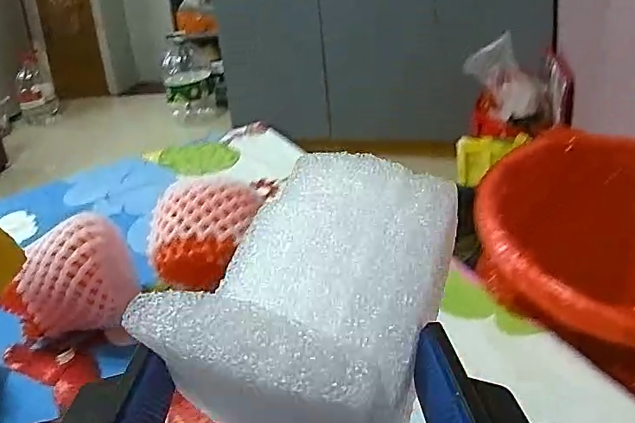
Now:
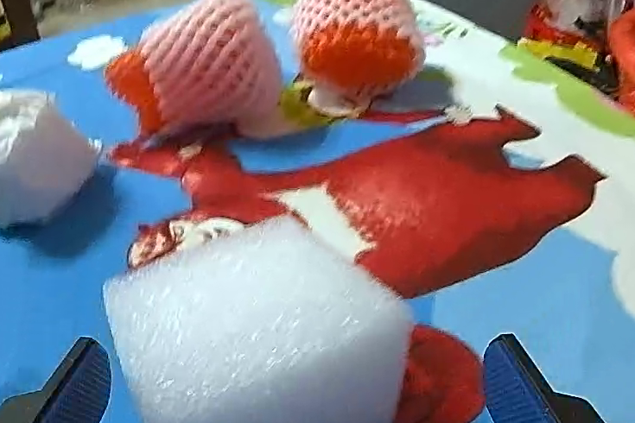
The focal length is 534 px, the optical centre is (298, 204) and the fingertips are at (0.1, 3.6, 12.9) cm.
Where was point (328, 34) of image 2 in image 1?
[172, 249]
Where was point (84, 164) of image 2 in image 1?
out of view
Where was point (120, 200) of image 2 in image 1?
[8, 404]
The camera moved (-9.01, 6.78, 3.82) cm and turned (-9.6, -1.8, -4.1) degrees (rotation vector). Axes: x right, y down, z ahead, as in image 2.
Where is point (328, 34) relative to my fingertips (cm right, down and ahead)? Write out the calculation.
In image 1: (172, 249)
Lens distortion: small
Without the rotation = (172, 249) rotated by (9.6, 1.8, 4.1) degrees = (190, 151)
Parallax in x = 190 - 328 = -138 px
Pixels from centre = 190 - 298 = -108 px
Depth = (focal length * move right - pixels from centre * move ahead) / parallax = (534 * (-9.01) - (-108) * 3.82) / (-138) = (-4811.34 - (-412.56)) / (-138) = -4398.78 / (-138) = 31.9 cm
Right of the camera: about 1.9 cm
Down from the camera: about -10.5 cm
Offset = (right, down, depth) - fingertips = (1.9, -10.5, 31.9) - (0.1, 3.6, 12.9) = (1.8, -14.1, 19.0) cm
Would closing now pinch that exact spot? no
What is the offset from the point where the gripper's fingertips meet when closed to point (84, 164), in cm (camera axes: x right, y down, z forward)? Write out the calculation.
In image 1: out of view, so can't triangulate
Depth: about 26.9 cm
Right of the camera: about -11.5 cm
Down from the camera: about -2.2 cm
Offset = (right, down, depth) - fingertips = (-11.5, -2.2, 26.9) - (0.1, 3.6, 12.9) = (-11.6, -5.8, 14.0) cm
Would closing now pinch that exact spot? no
